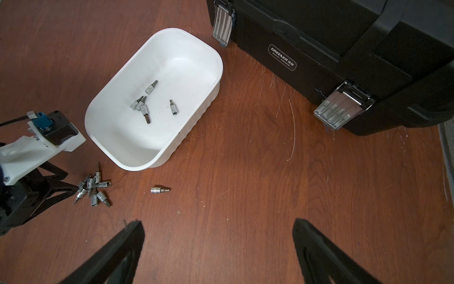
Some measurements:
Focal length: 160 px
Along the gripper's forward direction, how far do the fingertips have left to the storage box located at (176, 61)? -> Something like 13.1 in.
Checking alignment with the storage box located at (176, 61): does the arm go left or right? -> left
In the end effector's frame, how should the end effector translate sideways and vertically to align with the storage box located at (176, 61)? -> Shift 4.0 in to the left and 3.0 in up.
